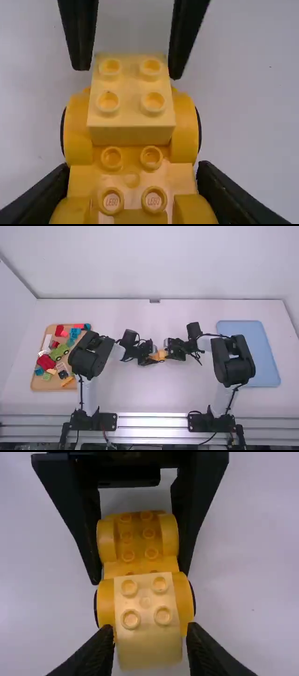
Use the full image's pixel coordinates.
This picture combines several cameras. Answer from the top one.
What's the z-distance of the pale yellow block @ (129,86) from the camera in inches? -> roughly 3 inches
